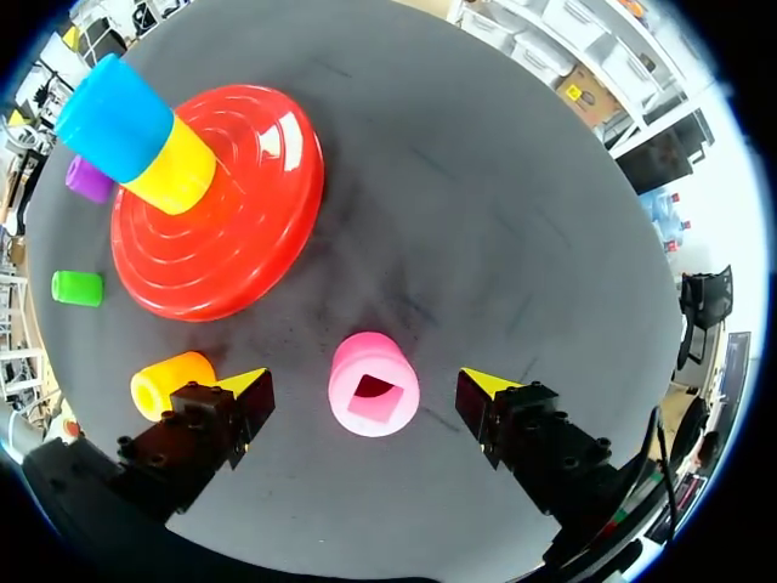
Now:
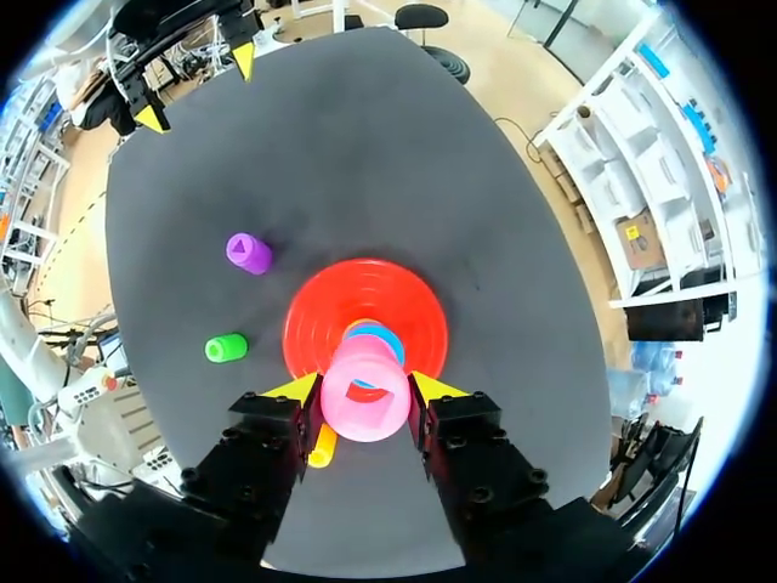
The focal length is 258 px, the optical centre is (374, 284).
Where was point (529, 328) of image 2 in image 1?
[450, 96]
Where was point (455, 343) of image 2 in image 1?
[328, 137]
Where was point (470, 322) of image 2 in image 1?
[341, 108]
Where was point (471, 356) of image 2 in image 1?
[365, 145]
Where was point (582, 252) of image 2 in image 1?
hidden
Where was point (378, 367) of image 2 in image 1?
moved
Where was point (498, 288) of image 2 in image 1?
[370, 69]
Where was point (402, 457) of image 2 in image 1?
[326, 376]
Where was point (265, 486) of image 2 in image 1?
on the gripper
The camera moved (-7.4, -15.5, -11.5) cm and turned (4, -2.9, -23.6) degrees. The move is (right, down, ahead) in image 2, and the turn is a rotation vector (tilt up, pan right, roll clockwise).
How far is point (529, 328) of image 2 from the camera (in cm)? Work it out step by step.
In image 1: (450, 96)
Lens distortion: too large to triangulate
Estimated depth ≈ 27.6 cm
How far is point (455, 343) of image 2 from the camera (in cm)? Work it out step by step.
In image 1: (328, 137)
Lens distortion: too large to triangulate
Estimated depth ≈ 27.0 cm
